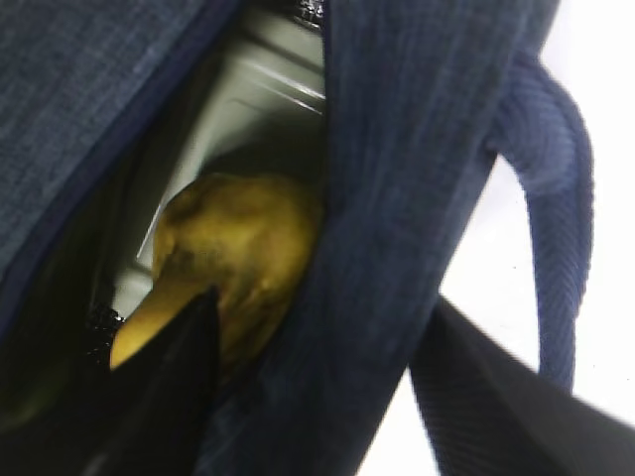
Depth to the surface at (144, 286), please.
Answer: 217 mm
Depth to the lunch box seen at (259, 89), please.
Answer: 198 mm
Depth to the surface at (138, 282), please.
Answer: 216 mm
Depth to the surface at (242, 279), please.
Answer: 131 mm
